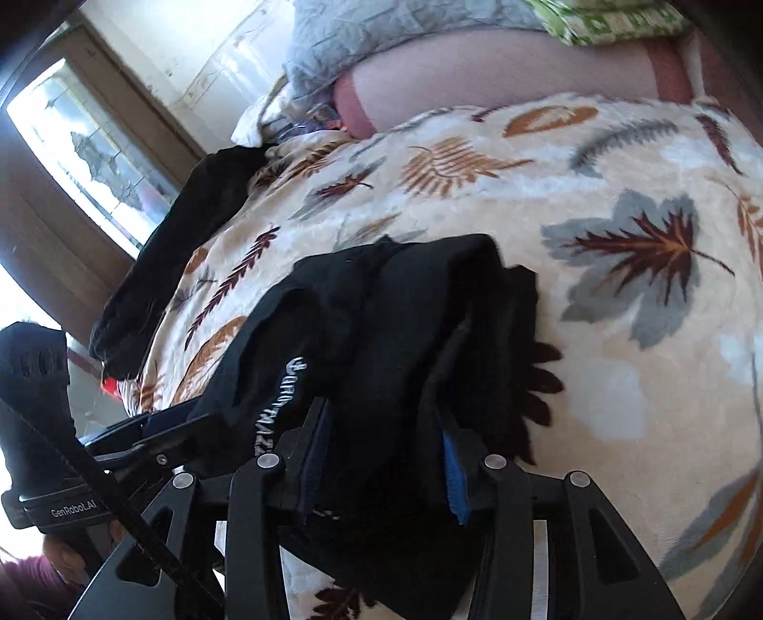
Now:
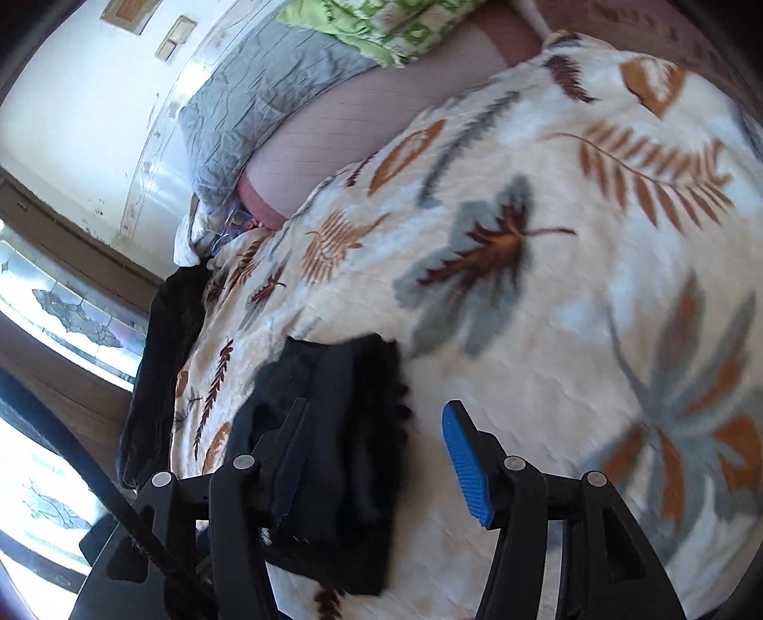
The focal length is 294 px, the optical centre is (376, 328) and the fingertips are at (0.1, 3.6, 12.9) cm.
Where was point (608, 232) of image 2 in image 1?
[755, 291]
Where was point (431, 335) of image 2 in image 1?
[593, 303]
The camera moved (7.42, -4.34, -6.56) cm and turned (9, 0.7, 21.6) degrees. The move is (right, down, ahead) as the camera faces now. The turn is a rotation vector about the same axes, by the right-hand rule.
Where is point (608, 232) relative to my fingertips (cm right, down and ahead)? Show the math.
In image 1: (755, 291)
Lens distortion: too large to triangulate
Estimated depth ≈ 13.4 cm
Right of the camera ≈ 14.5 cm
Down from the camera ≈ -6.0 cm
Offset = (right, down, depth) - fingertips = (14.5, -6.0, 13.4) - (0.1, 3.6, 12.9) = (14.4, -9.6, 0.5) cm
Between the fingers? no
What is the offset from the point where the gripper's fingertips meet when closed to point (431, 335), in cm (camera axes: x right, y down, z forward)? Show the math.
In image 1: (593, 303)
Lens distortion: too large to triangulate
Estimated depth ≈ 20.6 cm
Right of the camera = (x - centre x) × depth / focal length = (431 - 376) × 20.6 / 294 = 3.9 cm
Down from the camera = (y - centre y) × depth / focal length = (335 - 328) × 20.6 / 294 = 0.5 cm
Offset = (right, down, depth) - fingertips = (3.9, 0.5, 20.6) - (0.1, 3.6, 12.9) = (3.8, -3.1, 7.7) cm
Between the fingers? no
